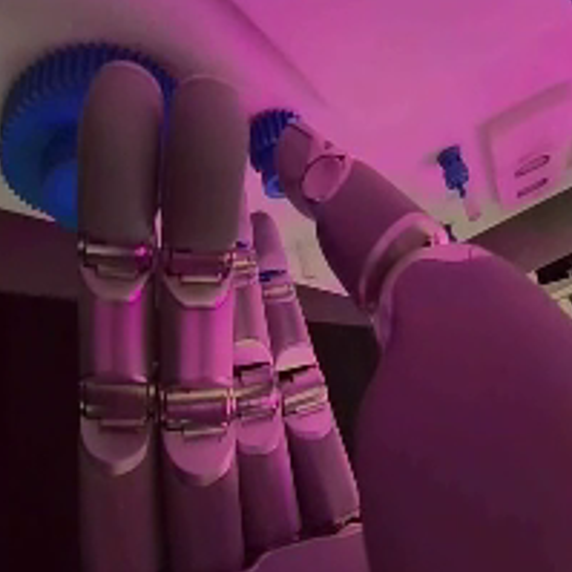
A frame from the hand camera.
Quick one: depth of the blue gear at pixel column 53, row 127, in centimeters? Somewhere near 9.6 centimeters.
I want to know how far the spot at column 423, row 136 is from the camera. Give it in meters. Somewhere near 0.168 meters.
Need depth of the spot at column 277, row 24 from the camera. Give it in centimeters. 8.9 centimeters from the camera.
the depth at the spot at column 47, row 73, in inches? Close to 3.4 inches.
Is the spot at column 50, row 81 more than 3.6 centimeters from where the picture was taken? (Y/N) Y
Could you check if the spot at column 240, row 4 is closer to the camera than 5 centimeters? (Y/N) N
